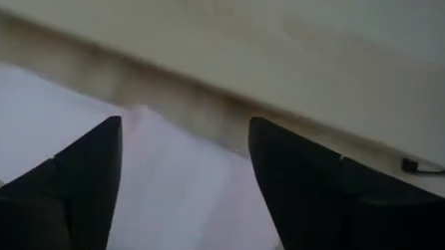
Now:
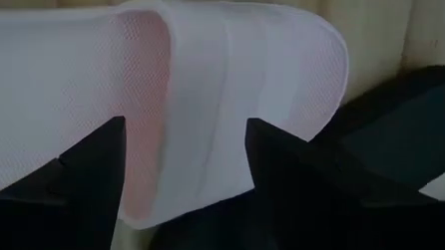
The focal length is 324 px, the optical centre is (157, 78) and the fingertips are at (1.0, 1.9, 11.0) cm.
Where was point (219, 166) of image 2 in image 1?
[156, 245]
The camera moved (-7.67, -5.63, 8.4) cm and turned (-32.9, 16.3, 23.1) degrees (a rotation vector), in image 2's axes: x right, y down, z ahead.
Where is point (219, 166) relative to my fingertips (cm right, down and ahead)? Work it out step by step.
In image 1: (156, 245)
Lens distortion: small
Corrected for the turn = (156, 245) rotated by (32.9, -16.3, -23.1) degrees = (91, 57)
Shift in x = 91 - 219 = -128 px
Pixels from centre = 91 - 157 = -66 px
Depth = (focal length * move right - pixels from centre * move ahead) / shift = (324 * (-7.67) - (-66) * 8.4) / (-128) = (-2485.08 - (-554.4)) / (-128) = -1930.68 / (-128) = 15.1 cm
Right of the camera = (x - centre x) * depth / focal length = (219 - 157) * 15.1 / 324 = 2.9 cm
Down from the camera = (y - centre y) * depth / focal length = (166 - 78) * 15.1 / 324 = 4.1 cm
From the fingertips = (right, down, depth) - fingertips = (2.9, 4.1, 15.1) - (1.0, 1.9, 11.0) = (1.9, 2.2, 4.1) cm
Between the fingers? no
